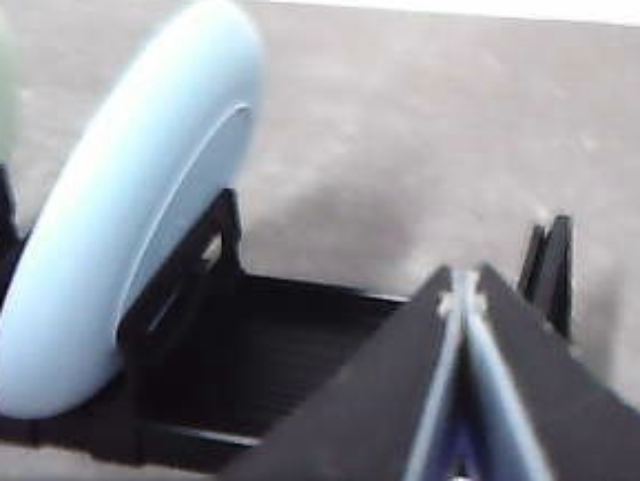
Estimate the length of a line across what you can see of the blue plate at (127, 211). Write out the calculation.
Actual size: about 18.5 cm
Edge pixels: (0, 413), (246, 16)
Size in the image = sqrt((246 - 0)^2 + (413 - 16)^2) = 467 px
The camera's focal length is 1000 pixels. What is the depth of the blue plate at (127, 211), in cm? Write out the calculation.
Distance from the camera = focal length * actual size / size in the image = 1000 * 18.5 / 467 = 39.6 cm
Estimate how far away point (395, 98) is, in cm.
72.6
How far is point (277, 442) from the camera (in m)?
0.09
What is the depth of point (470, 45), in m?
0.80
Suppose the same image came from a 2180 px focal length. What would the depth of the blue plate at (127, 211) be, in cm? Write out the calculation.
Distance from the camera = focal length * actual size / size in the image = 2180 * 18.5 / 467 = 86.4 cm
